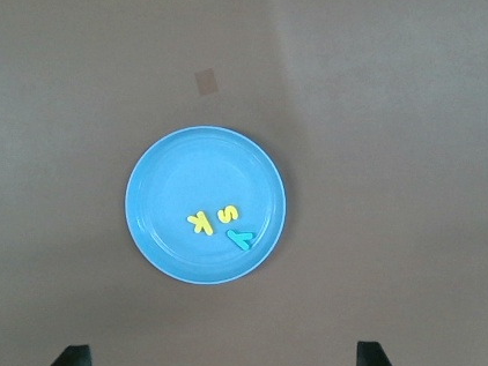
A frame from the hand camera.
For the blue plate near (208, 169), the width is 197 mm.
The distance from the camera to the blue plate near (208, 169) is 566 mm.
